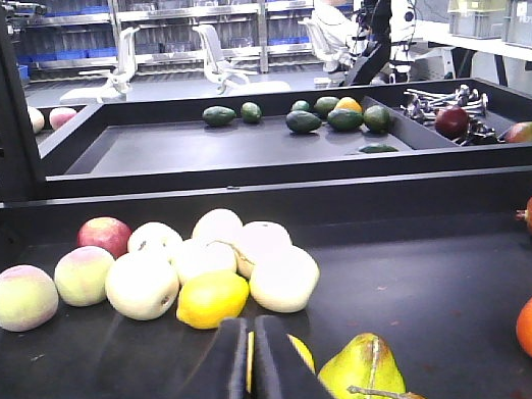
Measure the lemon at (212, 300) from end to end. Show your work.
True span ≈ 7.9 cm
Edges: (178, 300), (246, 300)
Apparent span = 246 - 178 = 68 px
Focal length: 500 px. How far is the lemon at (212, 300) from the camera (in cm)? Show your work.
Distance from the camera = focal length × true span / apparent span = 500 × 7.9 / 68 = 58.1 cm
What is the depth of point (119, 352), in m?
0.57
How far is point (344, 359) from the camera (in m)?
0.43
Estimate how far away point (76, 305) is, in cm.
65.2
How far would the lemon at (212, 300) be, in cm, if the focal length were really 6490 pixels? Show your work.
Distance from the camera = focal length × true span / apparent span = 6490 × 7.9 / 68 = 754.0 cm
